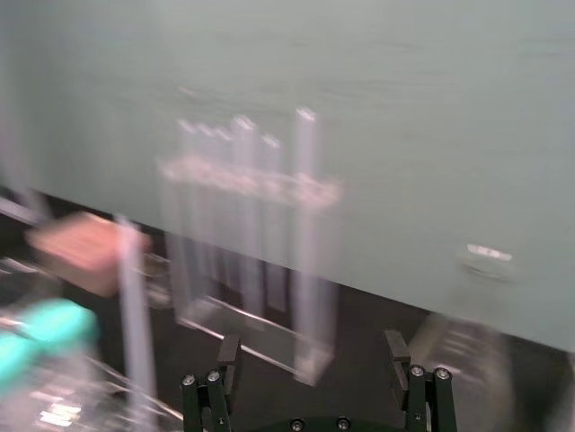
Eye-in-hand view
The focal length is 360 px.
closest between point (x=277, y=43) and point (x=521, y=382):
Point (x=521, y=382)
point (x=38, y=219) z-depth:
24.1 inches
range to point (x=447, y=170):
23.7 inches
